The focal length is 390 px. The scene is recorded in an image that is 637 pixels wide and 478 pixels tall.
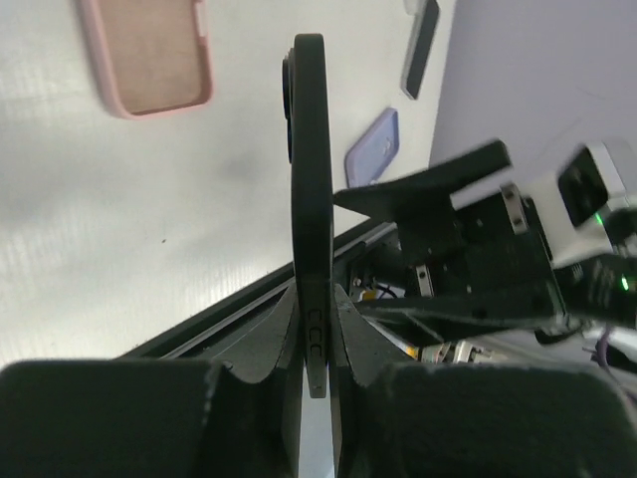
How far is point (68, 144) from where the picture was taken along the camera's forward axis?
20.7 centimetres

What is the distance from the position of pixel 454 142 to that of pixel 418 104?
192 millimetres

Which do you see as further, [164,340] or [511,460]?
[164,340]

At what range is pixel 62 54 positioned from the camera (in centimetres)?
19.4

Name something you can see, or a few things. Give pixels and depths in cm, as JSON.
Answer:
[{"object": "case", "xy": [149, 55], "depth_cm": 23.2}, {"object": "phone", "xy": [312, 179], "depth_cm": 8.5}]

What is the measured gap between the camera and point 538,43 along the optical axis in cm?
69.6

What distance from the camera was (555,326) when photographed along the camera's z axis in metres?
0.227

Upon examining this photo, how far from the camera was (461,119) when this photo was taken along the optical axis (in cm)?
79.9

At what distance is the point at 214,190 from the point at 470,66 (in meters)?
0.664

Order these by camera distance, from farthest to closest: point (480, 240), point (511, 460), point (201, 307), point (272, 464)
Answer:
1. point (201, 307)
2. point (480, 240)
3. point (272, 464)
4. point (511, 460)

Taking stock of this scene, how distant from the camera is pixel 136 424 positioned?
30 mm

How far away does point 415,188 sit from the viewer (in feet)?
0.896

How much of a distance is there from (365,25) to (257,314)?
0.348m

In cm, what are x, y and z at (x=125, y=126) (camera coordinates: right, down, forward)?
(-11.7, -7.1, 23.2)

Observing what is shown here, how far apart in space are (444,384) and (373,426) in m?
0.011

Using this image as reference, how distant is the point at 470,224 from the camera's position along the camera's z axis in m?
0.291

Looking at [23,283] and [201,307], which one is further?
[201,307]

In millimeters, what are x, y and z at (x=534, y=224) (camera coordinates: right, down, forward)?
(145, -14, 263)
